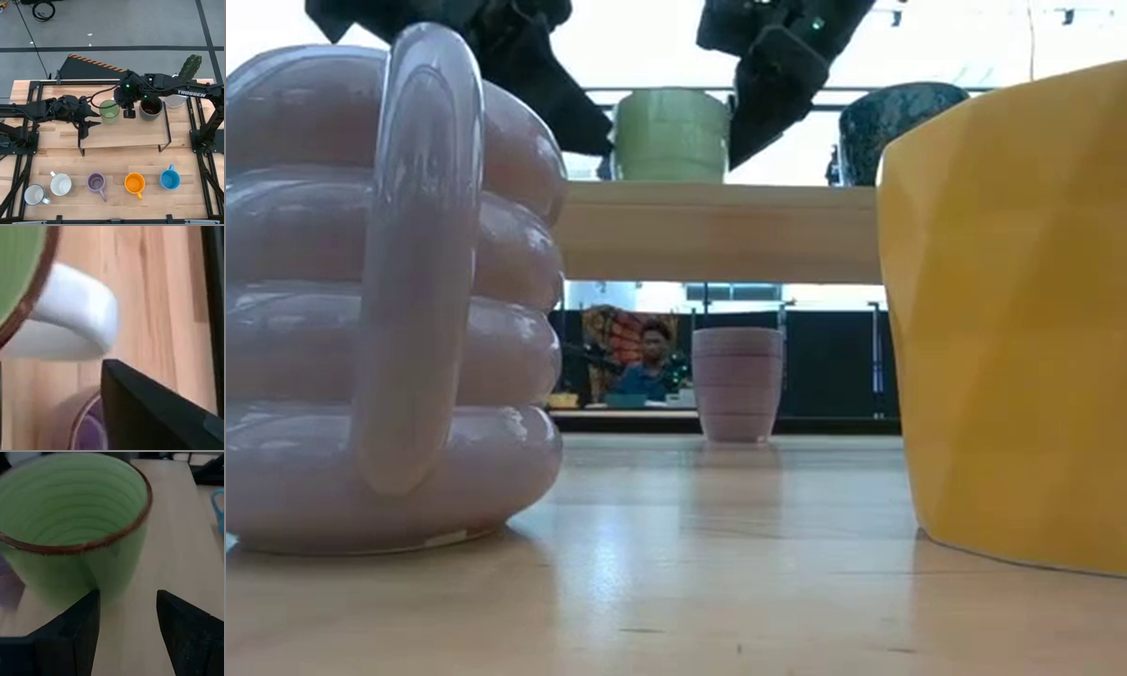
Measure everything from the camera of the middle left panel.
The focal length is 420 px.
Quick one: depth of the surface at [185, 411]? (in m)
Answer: 0.083
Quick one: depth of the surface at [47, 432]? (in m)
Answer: 0.336
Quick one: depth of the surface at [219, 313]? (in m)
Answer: 0.421
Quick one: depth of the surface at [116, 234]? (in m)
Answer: 0.400
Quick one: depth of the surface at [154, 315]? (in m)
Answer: 0.402
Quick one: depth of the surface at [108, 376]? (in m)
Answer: 0.104
